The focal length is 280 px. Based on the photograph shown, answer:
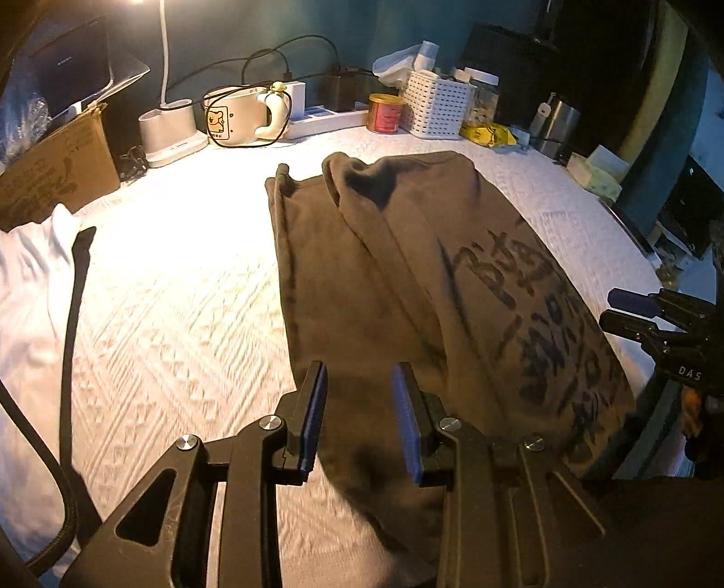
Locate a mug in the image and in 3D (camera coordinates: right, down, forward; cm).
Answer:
(235, 116), at (-17.2, -24.4, 29.7)

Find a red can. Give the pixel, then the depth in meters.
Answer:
(385, 114), 0.375 meters

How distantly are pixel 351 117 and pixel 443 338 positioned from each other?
1.301 ft

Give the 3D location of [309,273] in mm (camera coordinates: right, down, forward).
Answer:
(-37, -14, 194)

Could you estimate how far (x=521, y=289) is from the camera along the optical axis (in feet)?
0.599

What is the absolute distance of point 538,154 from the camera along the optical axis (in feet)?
1.587

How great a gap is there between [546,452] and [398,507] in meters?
0.088

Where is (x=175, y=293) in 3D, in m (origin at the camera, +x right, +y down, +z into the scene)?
(-0.140, -0.001, 0.176)

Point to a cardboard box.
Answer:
[52, 167]

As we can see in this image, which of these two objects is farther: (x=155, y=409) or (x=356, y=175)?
(x=356, y=175)

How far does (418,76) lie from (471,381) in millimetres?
447

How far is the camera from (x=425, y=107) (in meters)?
0.365

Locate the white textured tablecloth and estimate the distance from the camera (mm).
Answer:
(180, 295), 176 mm

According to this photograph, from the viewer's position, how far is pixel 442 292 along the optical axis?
174 millimetres

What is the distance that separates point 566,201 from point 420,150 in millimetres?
265

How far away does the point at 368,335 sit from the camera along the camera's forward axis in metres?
0.172

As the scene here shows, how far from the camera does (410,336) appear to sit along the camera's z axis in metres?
0.173

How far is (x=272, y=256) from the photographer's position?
21.0 centimetres

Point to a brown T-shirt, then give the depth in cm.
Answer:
(408, 271), 19.3 cm

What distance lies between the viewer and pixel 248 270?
19.8cm

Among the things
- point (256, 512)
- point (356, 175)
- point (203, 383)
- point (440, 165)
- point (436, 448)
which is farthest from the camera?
point (440, 165)

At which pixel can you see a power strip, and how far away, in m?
[325,120], 0.367 m

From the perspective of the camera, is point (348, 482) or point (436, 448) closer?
point (436, 448)
